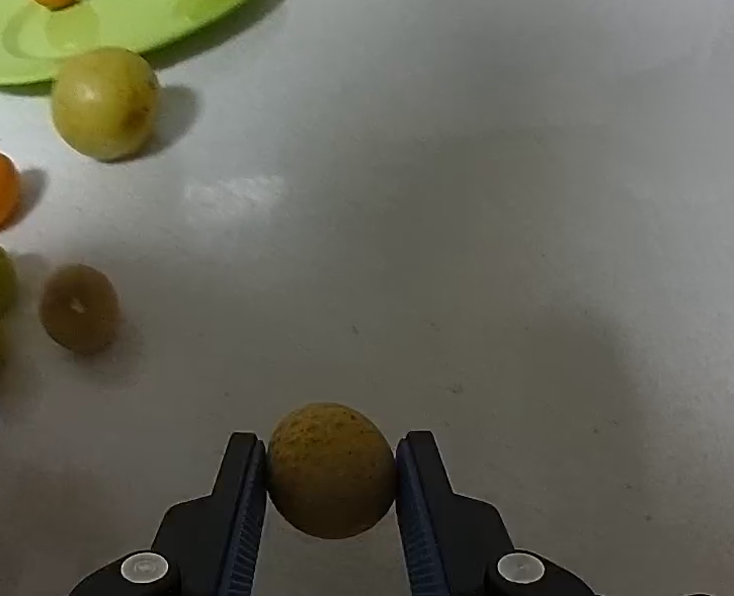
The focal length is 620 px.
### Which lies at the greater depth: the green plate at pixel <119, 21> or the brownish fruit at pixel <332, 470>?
green plate

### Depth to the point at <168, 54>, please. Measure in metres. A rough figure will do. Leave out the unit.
0.31

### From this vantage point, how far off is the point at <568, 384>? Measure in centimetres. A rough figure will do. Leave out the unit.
18

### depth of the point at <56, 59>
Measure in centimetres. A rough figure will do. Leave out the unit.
31

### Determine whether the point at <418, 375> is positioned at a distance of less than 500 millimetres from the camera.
Yes.

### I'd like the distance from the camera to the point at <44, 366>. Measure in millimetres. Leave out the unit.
194

